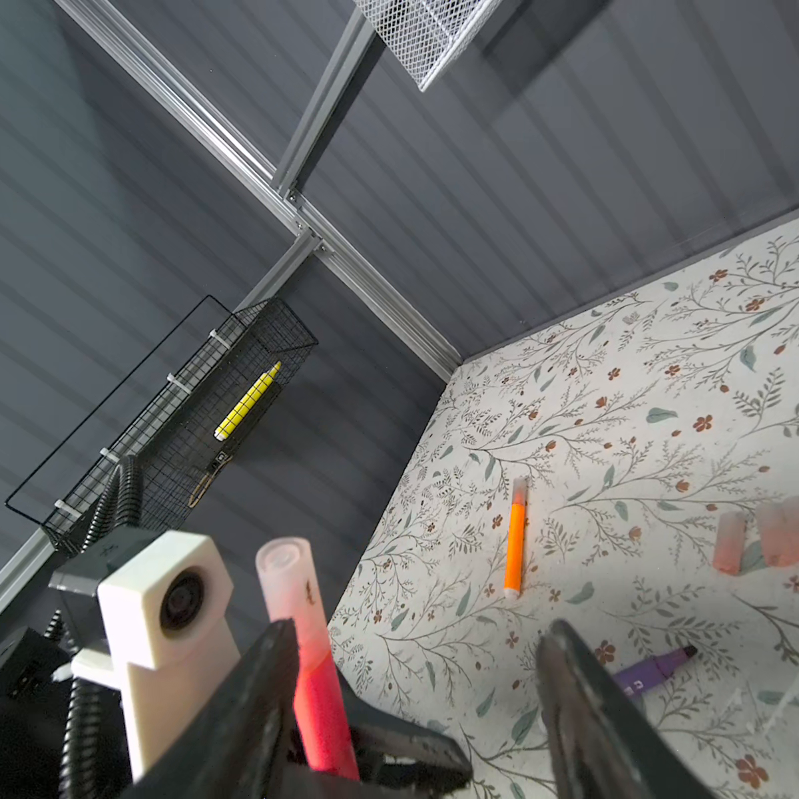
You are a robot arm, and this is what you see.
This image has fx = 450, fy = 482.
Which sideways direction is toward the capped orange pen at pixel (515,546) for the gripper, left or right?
right
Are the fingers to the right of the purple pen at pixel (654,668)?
no
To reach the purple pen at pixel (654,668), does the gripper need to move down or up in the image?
down
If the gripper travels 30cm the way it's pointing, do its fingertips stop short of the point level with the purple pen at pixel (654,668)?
no
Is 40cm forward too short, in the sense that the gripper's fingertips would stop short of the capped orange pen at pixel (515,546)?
no
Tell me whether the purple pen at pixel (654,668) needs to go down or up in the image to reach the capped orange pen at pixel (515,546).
up
